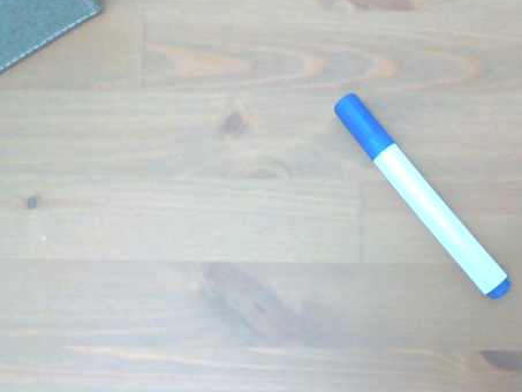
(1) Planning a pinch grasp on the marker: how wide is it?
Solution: 0.015 m.
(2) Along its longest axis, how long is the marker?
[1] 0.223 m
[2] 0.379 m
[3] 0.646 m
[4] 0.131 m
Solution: 4
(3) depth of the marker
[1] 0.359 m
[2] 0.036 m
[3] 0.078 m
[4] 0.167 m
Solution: 1
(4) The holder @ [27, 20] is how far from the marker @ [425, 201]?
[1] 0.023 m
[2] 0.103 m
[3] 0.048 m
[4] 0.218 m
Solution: 4
